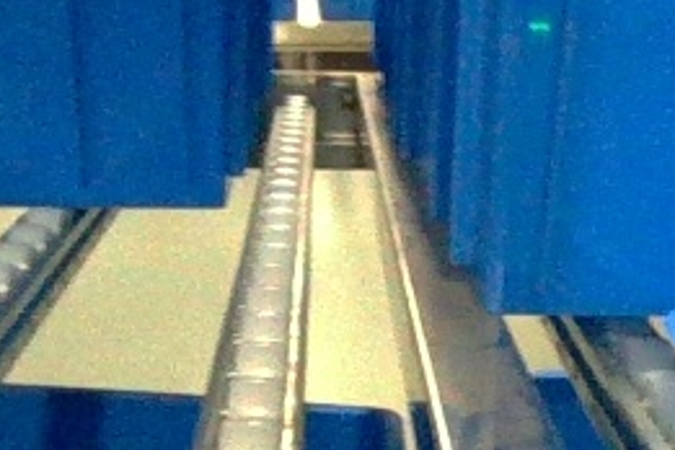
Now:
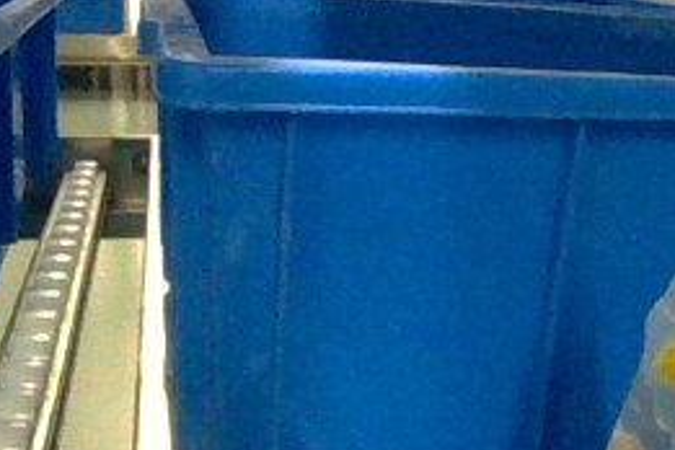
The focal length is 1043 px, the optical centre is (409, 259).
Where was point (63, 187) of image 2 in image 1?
[276, 122]
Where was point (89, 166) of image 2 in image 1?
[299, 102]
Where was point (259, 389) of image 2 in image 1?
[536, 185]
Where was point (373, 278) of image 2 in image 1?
[643, 83]
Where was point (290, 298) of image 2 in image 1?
[569, 99]
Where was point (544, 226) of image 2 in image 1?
out of view
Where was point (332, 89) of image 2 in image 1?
out of view
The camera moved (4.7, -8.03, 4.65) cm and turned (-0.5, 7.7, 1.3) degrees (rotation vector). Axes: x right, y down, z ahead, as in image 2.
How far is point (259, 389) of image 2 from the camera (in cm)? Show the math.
Same point in image 1: (536, 185)
Lens distortion: small
Corrected for the turn = (536, 185) rotated by (0.5, -7.7, -1.3) degrees = (393, 175)
Parallax in y = 175 - 389 = -214 px
Pixels from centre = 175 - 259 = -84 px
Depth = (focal length * move down - pixels from centre * move ahead) / parallax = (1043 * (-8.03) - (-84) * 4.65) / (-214) = (-8375.29 - (-390.6)) / (-214) = -7984.69 / (-214) = 37.3 cm
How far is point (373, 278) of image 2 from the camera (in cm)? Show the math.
Same point in image 1: (643, 83)
Lens distortion: small
Corrected for the turn = (643, 83) rotated by (0.5, -7.7, -1.3) degrees = (495, 74)
Parallax in y = 74 - 278 = -204 px
Pixels from centre = 74 - 259 = -185 px
Depth = (focal length * move down - pixels from centre * move ahead) / parallax = (1043 * (-8.03) - (-185) * 4.65) / (-204) = (-8375.29 - (-860.25)) / (-204) = -7515.04 / (-204) = 36.8 cm
